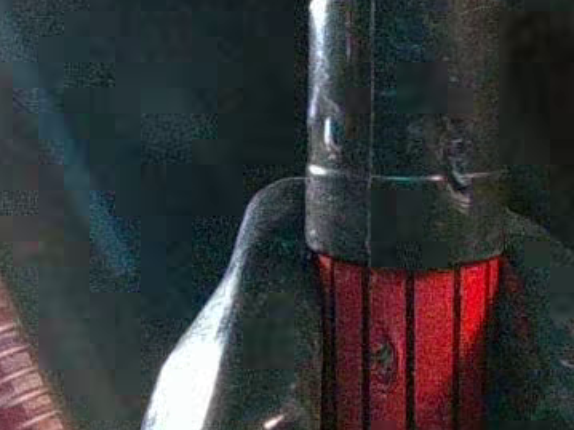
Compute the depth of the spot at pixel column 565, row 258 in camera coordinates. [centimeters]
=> 6.9
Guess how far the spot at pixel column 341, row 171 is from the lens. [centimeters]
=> 6.8
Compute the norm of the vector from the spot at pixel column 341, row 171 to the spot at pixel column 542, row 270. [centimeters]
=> 2.4
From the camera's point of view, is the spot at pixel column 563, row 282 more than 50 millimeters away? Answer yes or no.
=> Yes.
